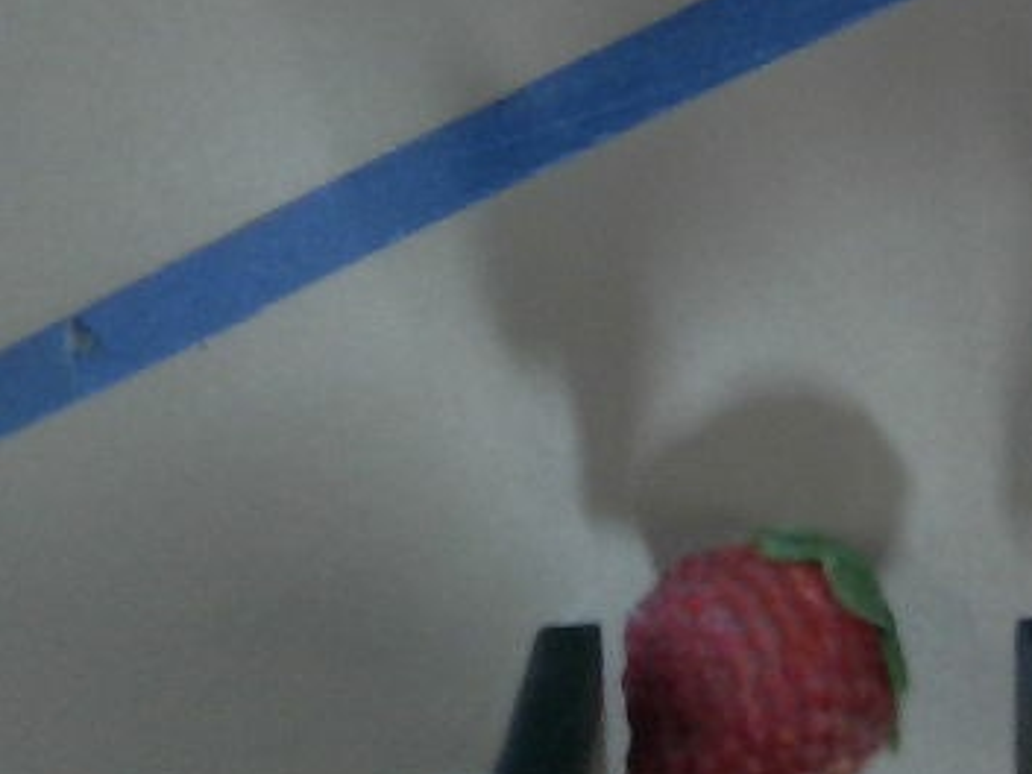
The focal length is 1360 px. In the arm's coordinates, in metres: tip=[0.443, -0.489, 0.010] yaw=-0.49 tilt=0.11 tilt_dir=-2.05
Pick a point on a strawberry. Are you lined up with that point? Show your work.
Strawberry: pixel (763, 675)
Spot straight below the gripper: (808, 700)
Offset right in the picture ≈ -0.006 m
Offset up in the picture ≈ 0.006 m
Picture right, in the arm's axes = (cos(yaw), sin(yaw)) = (cos(-0.49), sin(-0.49)) = (0.882, -0.471)
Picture up, in the arm's axes = (-sin(yaw), cos(yaw)) = (0.471, 0.882)
Move = offset right × picture right + offset up × picture up = -0.006 × (0.882, -0.471) + 0.006 × (0.471, 0.882) = (-0.002, 0.008) m
Goal = tip + move = (0.443, -0.489) + (-0.002, 0.008) = (0.441, -0.481) m
Distance to move = √((-0.002)² + 0.008²) = 0.008 m
Lined up (within 0.02 m)? 0.008 < 0.02, so yes
